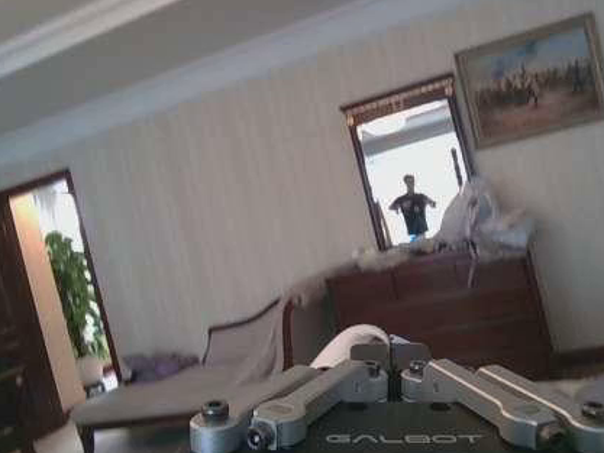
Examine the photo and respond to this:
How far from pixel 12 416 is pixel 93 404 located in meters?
0.46

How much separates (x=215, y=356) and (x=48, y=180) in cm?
203.6

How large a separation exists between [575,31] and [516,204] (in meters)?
1.04

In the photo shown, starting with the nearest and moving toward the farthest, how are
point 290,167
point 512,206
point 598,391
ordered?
point 598,391
point 512,206
point 290,167

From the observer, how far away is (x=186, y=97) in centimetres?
416.3

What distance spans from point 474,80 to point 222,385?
2368 mm

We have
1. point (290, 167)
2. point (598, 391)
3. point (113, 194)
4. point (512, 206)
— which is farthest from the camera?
point (113, 194)

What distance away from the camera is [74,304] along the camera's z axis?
5889 mm

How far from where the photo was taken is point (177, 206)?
4298 mm

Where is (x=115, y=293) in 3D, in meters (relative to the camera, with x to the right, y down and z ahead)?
(-1.450, 0.524, 4.623)

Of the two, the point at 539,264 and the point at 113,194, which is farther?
the point at 113,194

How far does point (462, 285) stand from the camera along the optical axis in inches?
118.24

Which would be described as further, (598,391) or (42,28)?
(42,28)

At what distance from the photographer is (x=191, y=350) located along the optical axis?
4.38 m

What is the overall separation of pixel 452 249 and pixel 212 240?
187.4 centimetres

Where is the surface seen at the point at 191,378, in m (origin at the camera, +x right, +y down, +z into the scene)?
(-0.714, 1.004, 3.839)

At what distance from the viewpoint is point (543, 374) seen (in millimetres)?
2839

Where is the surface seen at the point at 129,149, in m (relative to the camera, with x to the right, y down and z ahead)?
(-1.286, -0.578, 4.430)

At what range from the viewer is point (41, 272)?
536.2 cm

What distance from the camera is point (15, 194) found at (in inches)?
196.10

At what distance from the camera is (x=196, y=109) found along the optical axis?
4147 mm

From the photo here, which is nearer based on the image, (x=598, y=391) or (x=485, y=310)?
(x=598, y=391)

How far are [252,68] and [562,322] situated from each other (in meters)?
2.58
